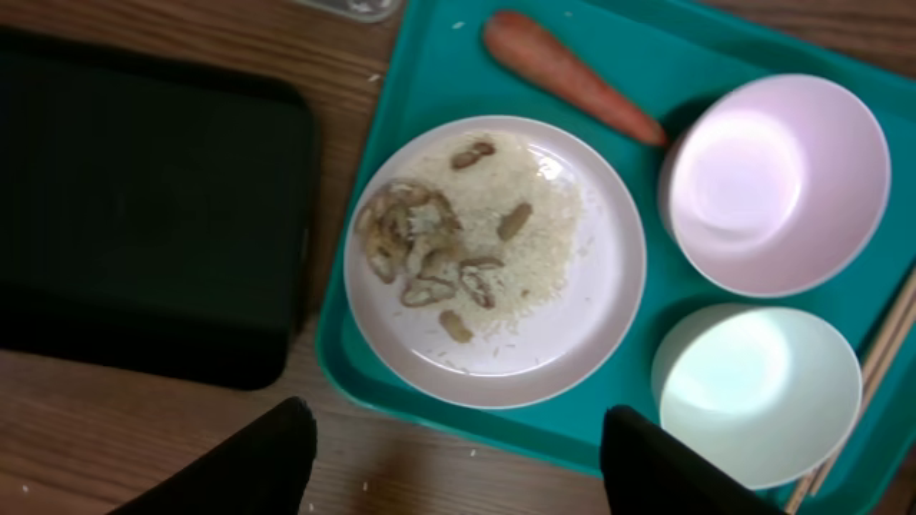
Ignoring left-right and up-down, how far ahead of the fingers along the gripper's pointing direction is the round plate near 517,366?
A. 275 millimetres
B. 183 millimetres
B.
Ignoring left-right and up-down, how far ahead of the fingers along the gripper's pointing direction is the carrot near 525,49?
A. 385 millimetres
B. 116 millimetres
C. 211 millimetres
C.
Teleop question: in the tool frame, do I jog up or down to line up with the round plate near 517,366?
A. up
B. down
B.
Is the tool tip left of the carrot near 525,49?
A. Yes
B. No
A.
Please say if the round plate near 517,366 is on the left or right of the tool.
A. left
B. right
B.
